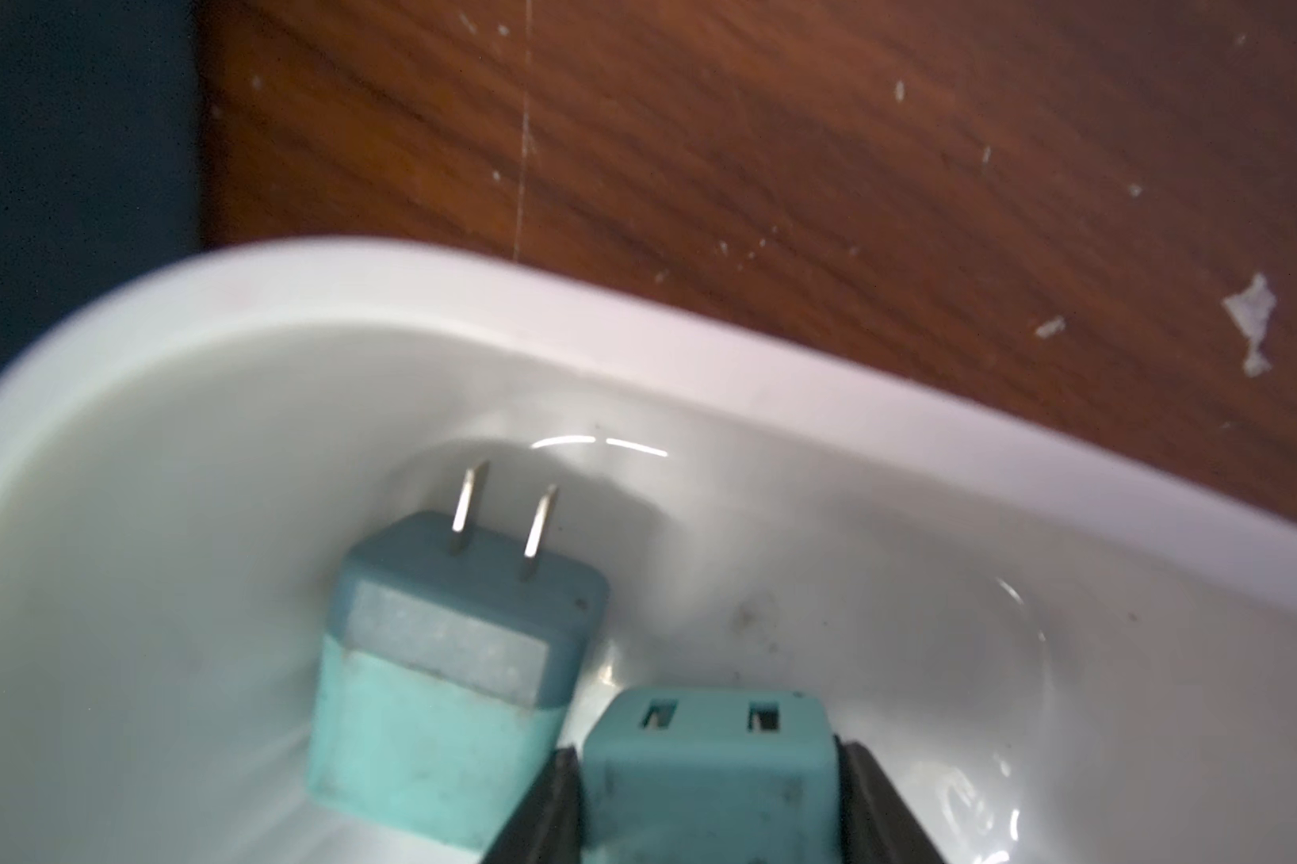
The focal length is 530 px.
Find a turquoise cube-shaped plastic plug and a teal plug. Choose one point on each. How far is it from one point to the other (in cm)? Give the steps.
Turquoise cube-shaped plastic plug: at (708, 770), depth ≈ 7.6 cm
Teal plug: at (465, 619), depth ≈ 8.2 cm
Gap across the image ≈ 4.1 cm
Depth gap = 8.2 − 7.6 = 0.6 cm
Straight-line distance = √(gap across the image² + depth gap²) = √(4.1² + 0.6²) = 4.1 cm
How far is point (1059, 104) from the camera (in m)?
0.090
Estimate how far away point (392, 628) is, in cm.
8.1
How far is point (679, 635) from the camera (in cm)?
11.0
